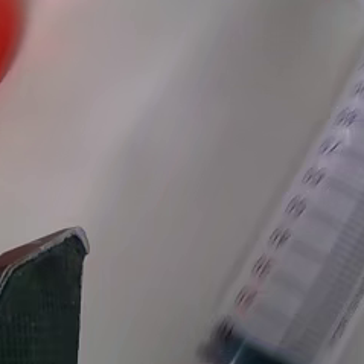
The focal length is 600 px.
Please verify whether the lens is less than 70 mm from the syringe at pixel (354, 207). Write 1 for yes and 0 for no.

0

Work out how far the surface at (221, 134) is from the camera's viewpoint.

183 mm

Compared with the surface at (46, 317), is the surface at (80, 173) closer to the camera? Write 1 for yes and 0 for no.

0

How far does the camera sit from the surface at (238, 69)?

185 mm

How far is the surface at (179, 31) beyond the surface at (317, 340) as seen from the camera?

42 mm

I'm checking: the surface at (357, 35) further than 100 mm from the camera? Write 1 for yes and 0 for no.

1

